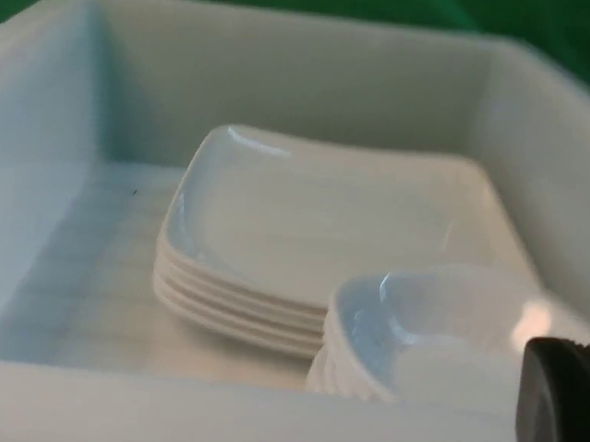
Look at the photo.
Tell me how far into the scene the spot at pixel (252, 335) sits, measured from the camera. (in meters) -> Around 0.378 meters.
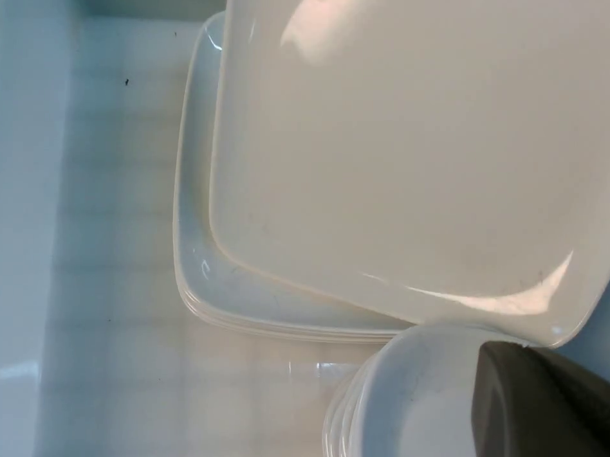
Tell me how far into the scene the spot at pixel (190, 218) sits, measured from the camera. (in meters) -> Around 0.356 meters.
